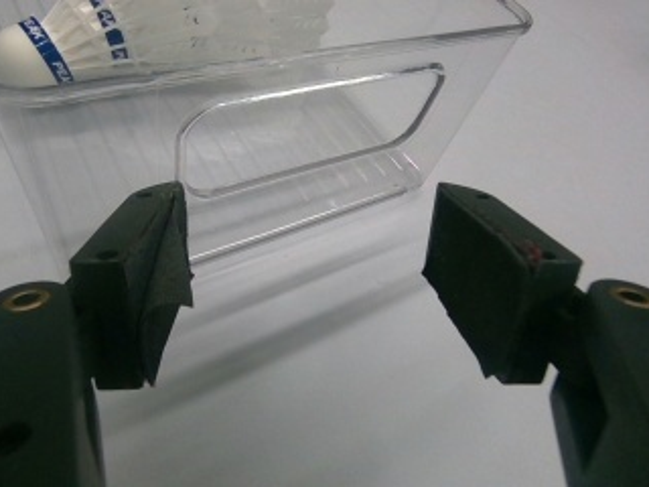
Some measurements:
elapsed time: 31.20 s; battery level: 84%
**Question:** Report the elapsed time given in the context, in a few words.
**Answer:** 31.20 s

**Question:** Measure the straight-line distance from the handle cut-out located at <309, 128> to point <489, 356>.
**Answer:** About 14.5 centimeters

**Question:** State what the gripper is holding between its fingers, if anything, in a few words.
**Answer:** Nothing; it's open and empty.

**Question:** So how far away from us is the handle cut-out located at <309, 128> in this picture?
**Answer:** About 20.6 centimeters

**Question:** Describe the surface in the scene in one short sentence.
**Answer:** The surface is plain, smooth and whitish-grey.

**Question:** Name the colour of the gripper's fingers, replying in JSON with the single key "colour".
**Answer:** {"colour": "black"}

